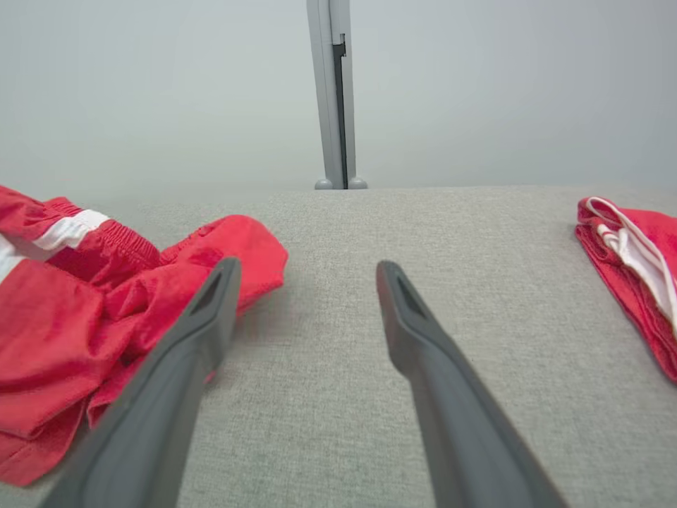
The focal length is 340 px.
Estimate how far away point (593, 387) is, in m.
0.181
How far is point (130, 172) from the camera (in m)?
0.792
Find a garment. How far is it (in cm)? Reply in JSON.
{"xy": [74, 303], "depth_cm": 19.9}
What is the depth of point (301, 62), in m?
0.590
